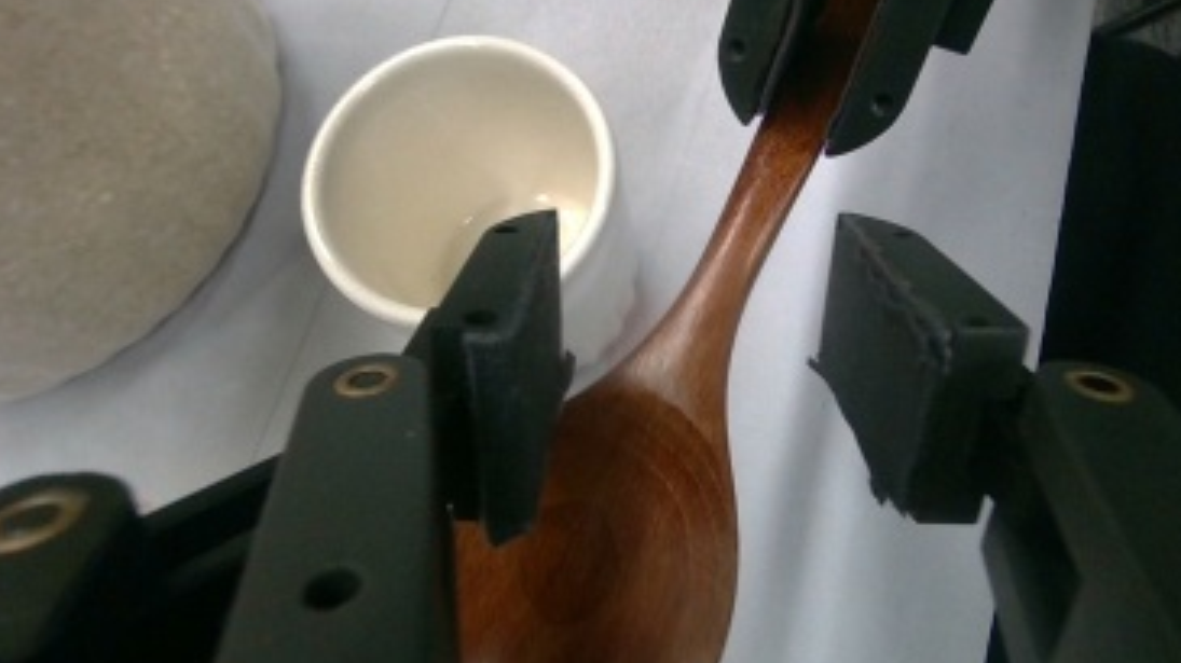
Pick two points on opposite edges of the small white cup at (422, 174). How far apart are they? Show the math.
Physical size: about 6.4 cm
Edges: (312, 149), (618, 220)
Apparent size = sqrt((618 - 312)^2 + (220 - 149)^2) = 314 px
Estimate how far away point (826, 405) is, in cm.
19.1
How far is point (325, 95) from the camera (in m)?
0.226
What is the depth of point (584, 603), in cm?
9.7
